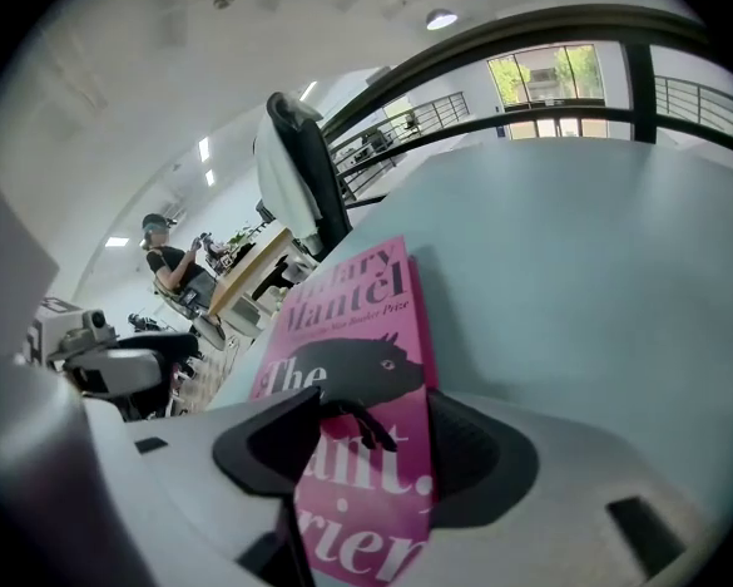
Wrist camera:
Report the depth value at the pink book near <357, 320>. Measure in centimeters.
13.8 cm
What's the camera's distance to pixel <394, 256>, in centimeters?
15.7 cm
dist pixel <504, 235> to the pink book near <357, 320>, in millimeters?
161 mm
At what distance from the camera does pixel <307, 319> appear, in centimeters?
16.4 cm
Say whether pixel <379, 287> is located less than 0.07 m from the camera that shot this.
no
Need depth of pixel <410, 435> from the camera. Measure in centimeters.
8.4 cm
